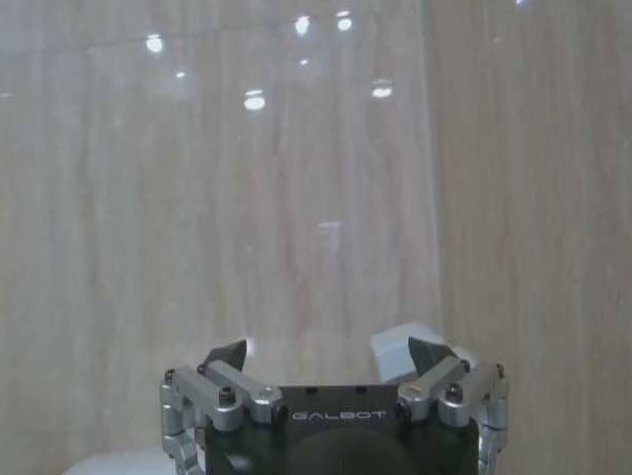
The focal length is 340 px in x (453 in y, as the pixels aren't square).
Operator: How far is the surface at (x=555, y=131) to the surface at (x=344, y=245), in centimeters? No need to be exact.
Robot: 39
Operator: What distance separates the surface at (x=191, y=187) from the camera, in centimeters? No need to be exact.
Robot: 67
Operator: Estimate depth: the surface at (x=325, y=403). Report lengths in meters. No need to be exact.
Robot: 0.14
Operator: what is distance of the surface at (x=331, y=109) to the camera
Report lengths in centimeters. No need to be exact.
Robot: 67
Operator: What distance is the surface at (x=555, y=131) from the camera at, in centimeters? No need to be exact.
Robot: 32
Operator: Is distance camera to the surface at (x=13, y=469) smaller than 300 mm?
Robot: no
